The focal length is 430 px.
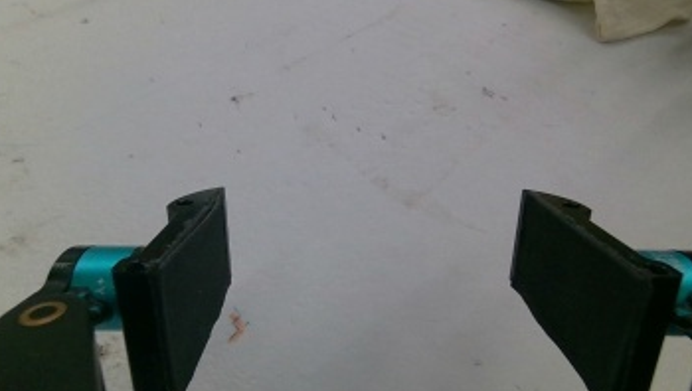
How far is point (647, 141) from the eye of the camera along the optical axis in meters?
0.23

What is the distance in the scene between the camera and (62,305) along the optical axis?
66mm

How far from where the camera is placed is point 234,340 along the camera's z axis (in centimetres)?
15.5

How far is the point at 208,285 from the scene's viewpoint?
89 mm

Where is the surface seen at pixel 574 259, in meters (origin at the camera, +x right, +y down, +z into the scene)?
(0.044, 0.012, 0.084)

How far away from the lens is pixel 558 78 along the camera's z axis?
0.26m

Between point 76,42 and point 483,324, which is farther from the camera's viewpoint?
point 76,42

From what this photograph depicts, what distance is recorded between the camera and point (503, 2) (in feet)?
1.07

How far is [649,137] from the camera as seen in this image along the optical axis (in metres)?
0.23

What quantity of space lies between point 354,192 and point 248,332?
8.0cm

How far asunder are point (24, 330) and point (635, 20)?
0.38m

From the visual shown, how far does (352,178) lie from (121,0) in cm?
25.4

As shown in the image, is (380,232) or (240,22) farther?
(240,22)

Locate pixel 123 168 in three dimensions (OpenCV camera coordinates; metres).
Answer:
(-0.110, -0.013, 0.208)

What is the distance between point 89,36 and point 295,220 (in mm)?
220

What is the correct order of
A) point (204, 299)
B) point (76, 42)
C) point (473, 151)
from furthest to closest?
point (76, 42)
point (473, 151)
point (204, 299)

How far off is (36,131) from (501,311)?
0.25 meters

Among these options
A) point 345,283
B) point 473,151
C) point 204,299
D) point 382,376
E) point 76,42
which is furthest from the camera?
point 76,42

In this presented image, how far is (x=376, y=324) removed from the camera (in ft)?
0.53

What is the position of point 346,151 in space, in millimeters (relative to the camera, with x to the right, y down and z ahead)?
(0, -23, 220)

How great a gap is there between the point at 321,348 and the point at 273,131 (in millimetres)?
120

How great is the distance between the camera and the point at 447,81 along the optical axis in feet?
0.85

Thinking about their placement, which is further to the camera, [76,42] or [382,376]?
[76,42]
